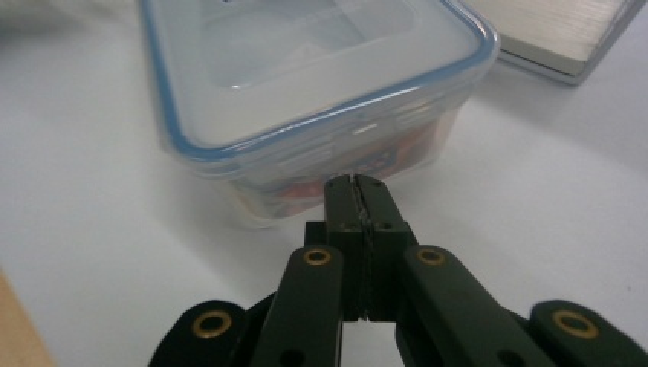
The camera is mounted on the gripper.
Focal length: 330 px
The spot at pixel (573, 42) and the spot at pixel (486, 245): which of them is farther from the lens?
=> The spot at pixel (573, 42).
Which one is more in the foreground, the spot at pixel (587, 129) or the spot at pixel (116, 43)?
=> The spot at pixel (587, 129).
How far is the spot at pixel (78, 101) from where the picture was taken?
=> 22.1 cm.
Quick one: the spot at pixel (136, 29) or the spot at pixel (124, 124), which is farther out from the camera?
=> The spot at pixel (136, 29).
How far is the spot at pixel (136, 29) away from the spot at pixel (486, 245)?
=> 28.6 cm.
